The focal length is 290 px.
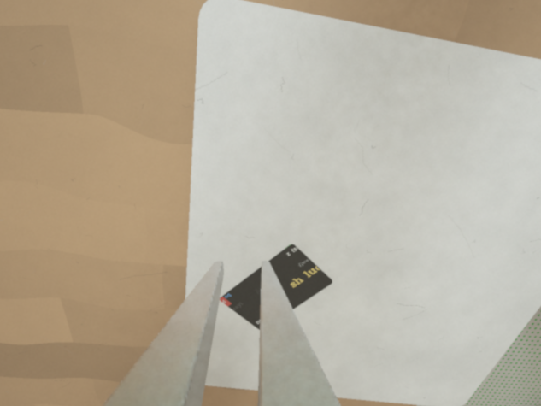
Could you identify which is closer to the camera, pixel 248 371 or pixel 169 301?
pixel 169 301

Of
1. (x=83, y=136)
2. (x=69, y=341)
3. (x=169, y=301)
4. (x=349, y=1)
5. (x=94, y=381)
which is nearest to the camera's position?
(x=349, y=1)

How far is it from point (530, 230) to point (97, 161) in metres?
0.327

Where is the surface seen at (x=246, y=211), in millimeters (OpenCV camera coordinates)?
(-18, 6, 215)

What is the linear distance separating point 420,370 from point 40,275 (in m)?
0.371

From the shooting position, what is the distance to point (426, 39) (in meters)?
0.167

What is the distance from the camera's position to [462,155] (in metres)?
0.198

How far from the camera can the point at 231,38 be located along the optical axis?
0.166 meters

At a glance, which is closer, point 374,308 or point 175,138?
point 175,138

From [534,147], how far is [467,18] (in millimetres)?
100

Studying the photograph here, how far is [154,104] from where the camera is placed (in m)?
0.183

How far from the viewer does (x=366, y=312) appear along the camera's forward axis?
0.858 feet

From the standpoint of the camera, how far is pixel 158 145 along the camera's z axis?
195 mm

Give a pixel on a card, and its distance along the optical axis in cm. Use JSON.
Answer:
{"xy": [291, 278], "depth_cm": 24.3}

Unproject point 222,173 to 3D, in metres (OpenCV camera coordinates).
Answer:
(-0.034, -0.020, 0.202)

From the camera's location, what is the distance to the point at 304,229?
223 mm

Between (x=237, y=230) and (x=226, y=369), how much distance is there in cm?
16.8

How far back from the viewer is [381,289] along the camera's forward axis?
0.819 feet
